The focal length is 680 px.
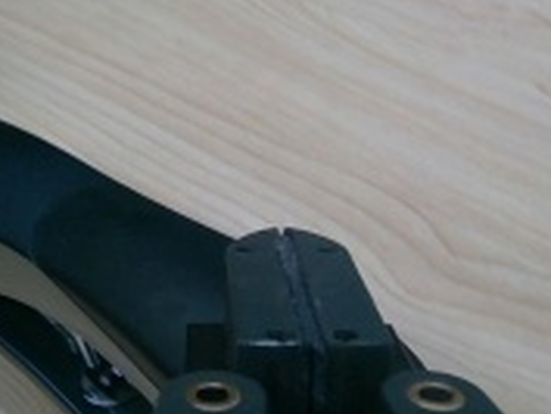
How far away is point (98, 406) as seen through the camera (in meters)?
0.199

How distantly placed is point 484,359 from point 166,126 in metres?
0.172

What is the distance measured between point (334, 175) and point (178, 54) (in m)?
0.121

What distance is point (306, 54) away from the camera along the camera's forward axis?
0.347 meters

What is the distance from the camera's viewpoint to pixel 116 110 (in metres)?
0.323

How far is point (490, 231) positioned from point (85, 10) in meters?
0.260

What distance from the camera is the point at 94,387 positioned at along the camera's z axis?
0.660 ft

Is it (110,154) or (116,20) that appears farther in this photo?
(116,20)

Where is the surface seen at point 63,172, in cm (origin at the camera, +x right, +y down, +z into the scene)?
(-5.7, -0.9, 17.7)

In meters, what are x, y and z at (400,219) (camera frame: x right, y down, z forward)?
(0.048, 0.005, 0.267)

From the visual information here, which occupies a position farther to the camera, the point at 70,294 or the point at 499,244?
the point at 499,244

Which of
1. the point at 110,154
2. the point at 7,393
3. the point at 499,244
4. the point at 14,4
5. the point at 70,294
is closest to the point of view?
the point at 70,294

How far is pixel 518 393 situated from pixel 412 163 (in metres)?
0.108

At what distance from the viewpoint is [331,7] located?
0.375 meters

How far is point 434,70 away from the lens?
0.332 metres

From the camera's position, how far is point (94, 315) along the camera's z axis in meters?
0.136

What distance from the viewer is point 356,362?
0.070 meters

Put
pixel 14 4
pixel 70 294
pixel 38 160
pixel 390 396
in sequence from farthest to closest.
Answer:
pixel 14 4 > pixel 38 160 > pixel 70 294 > pixel 390 396

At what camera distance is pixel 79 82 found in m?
0.341

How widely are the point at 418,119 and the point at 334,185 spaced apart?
0.055 meters

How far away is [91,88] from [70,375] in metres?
0.174

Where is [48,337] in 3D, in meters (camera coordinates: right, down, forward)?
(-0.074, 0.042, 0.212)

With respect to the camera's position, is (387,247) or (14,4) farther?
(14,4)
